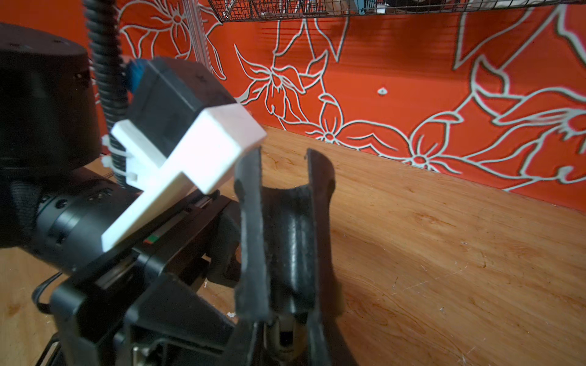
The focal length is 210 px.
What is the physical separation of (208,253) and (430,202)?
394 millimetres

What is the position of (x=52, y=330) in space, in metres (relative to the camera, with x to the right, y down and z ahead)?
(-0.270, 0.164, 0.236)

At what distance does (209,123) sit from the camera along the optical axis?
0.271ft

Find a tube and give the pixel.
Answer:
(288, 241)

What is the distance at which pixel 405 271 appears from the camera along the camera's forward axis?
0.905ft

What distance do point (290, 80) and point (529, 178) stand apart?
0.56 meters

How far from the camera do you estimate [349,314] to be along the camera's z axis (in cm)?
23.8

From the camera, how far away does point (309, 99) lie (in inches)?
23.27

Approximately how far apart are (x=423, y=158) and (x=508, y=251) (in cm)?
23.6

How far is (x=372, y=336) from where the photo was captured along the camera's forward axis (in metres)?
0.22

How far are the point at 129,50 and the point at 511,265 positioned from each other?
3.066ft

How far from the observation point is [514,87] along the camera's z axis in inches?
13.80

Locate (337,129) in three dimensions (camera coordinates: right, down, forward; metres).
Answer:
(0.144, -0.130, 0.579)

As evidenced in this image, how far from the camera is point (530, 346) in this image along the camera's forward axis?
21.0 cm

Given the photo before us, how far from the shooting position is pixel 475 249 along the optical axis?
0.30 m

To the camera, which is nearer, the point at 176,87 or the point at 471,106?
the point at 176,87

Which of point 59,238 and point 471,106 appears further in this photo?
point 471,106
